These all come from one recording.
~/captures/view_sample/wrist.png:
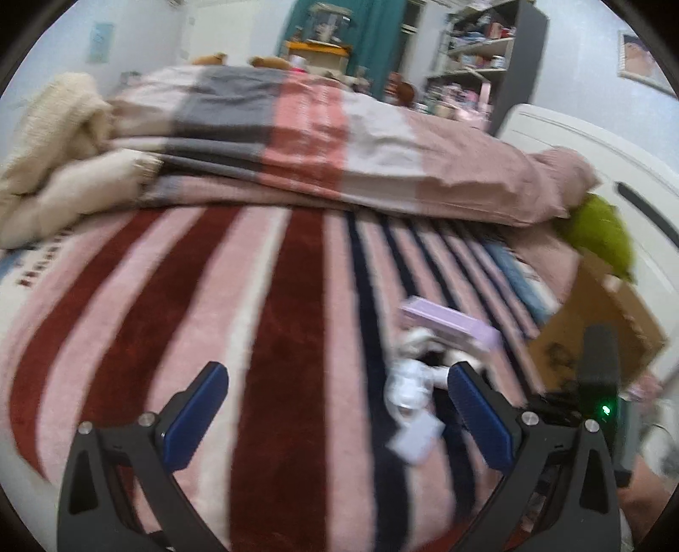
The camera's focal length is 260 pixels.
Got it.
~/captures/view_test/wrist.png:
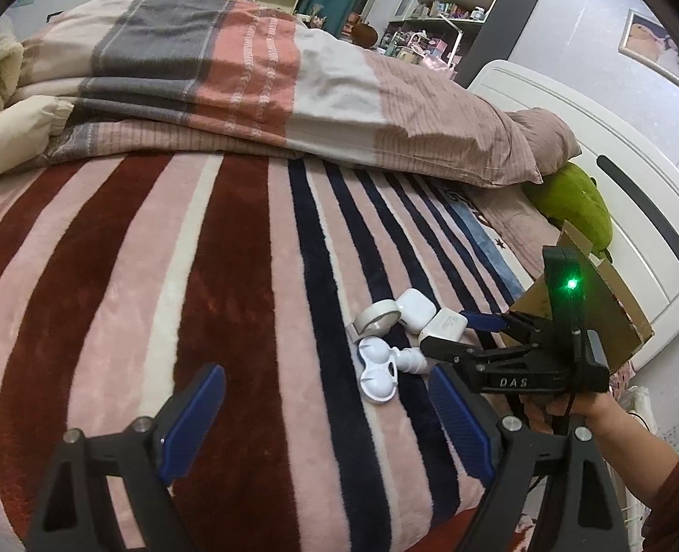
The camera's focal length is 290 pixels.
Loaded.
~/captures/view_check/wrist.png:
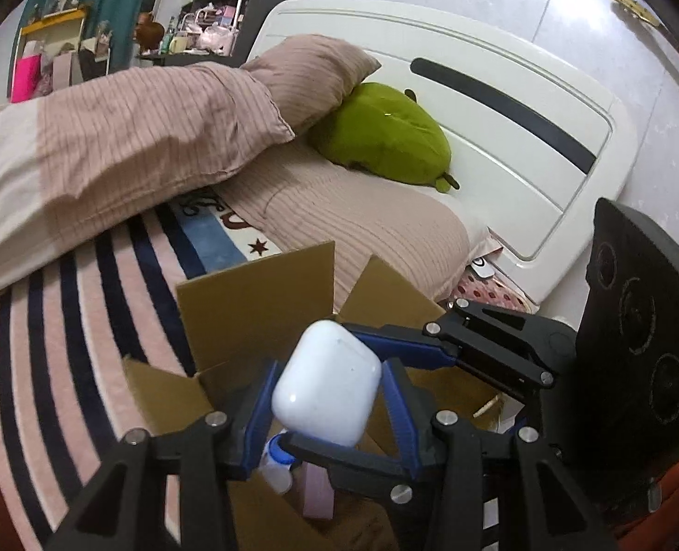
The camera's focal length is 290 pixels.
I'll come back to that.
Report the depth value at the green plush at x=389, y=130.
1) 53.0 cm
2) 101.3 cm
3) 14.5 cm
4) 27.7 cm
1)

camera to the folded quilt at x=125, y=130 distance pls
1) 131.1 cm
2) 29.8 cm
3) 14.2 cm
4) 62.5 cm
2)

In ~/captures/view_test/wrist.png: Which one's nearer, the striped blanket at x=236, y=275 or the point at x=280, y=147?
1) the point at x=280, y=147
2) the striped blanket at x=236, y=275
2)

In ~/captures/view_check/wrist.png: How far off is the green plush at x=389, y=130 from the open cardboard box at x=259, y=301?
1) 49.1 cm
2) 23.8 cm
1)

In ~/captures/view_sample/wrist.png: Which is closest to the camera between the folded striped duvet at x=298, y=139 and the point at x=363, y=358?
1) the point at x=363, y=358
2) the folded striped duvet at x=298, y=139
1)

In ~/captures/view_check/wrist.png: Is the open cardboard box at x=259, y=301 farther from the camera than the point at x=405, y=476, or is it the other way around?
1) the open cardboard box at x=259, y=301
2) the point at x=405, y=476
1)

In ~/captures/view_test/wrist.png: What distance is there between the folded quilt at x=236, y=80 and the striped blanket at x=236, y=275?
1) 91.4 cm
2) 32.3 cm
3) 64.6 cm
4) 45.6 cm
2)

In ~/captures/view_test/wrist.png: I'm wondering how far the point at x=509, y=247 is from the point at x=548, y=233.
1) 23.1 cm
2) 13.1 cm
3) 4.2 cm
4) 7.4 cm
2)

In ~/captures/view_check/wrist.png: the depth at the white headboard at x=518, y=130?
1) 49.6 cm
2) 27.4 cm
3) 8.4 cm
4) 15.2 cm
1)

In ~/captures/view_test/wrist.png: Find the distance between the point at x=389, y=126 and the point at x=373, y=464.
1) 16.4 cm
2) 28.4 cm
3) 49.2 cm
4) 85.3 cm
3)

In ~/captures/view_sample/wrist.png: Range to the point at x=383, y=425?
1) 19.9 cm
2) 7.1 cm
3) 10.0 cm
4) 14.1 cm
1)

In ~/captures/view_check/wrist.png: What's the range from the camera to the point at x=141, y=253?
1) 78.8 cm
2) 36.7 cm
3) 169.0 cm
2)

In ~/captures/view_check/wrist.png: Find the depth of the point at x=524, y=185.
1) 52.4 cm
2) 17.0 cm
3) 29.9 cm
1)

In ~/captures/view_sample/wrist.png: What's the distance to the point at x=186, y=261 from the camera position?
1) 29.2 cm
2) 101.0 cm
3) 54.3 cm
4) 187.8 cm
1)

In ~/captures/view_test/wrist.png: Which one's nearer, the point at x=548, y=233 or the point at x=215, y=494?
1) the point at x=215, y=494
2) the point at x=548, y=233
1)

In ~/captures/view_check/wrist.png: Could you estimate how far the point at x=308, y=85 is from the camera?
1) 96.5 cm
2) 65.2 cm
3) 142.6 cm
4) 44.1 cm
4)

